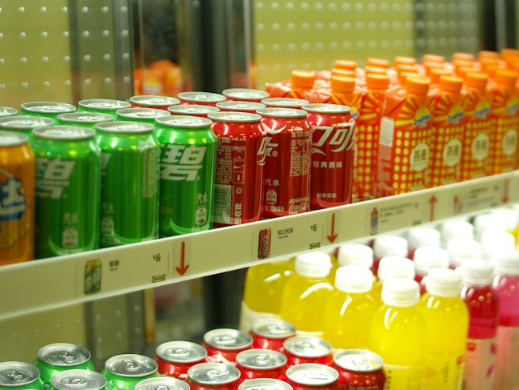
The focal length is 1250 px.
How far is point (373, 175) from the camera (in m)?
1.525
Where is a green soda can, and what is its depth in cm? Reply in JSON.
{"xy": [65, 190], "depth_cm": 116.9}
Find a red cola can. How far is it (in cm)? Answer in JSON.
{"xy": [237, 168], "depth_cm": 130.1}
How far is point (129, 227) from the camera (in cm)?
121.5
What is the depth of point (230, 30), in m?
1.738
